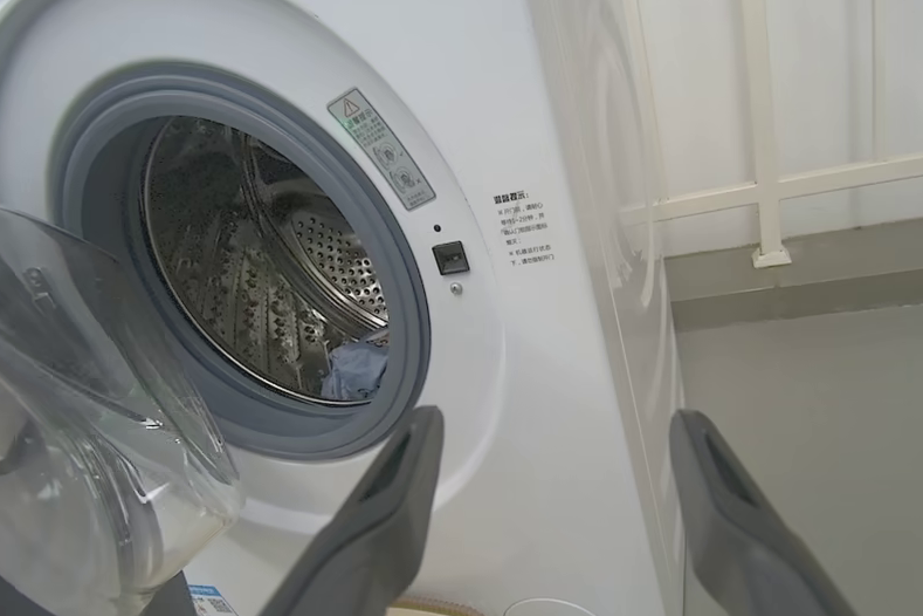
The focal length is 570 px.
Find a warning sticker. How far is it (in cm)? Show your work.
Position in the image: (355, 113)
Edges: (341, 96), (425, 203)
Apparent size = √((425 − 341)² + (203 − 96)²) = 136 px
True size ≈ 8.2 cm
Distance = focal length × true size / apparent size = 570 × 8.2 / 136 = 34.4 cm
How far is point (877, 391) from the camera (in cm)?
84.4
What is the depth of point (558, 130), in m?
0.328
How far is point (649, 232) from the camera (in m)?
0.617
